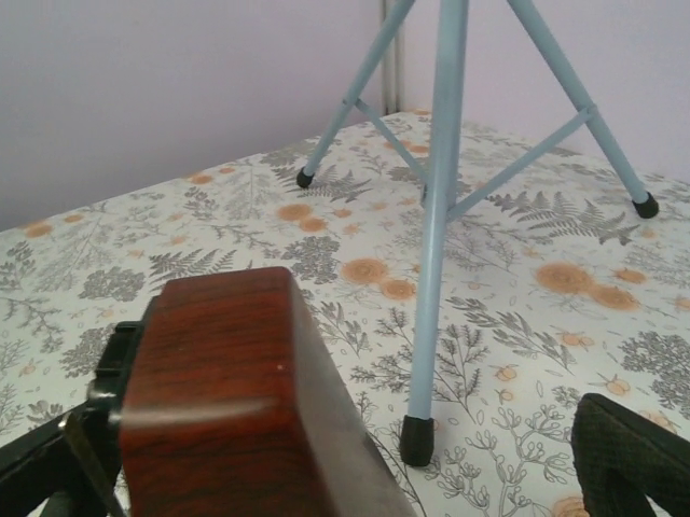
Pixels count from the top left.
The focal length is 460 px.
shallower of the metronome seen at x=226, y=399 and the spot at pixel x=47, y=315	metronome seen at x=226, y=399
distance the metronome seen at x=226, y=399 to the spot at pixel x=47, y=315 (mm)	423
the spot at pixel x=609, y=238 camera depth (mm)	445
the spot at pixel x=121, y=367 range from camera (mm)	75
Distance (the spot at pixel x=73, y=175, the spot at pixel x=277, y=219) (mm)	311
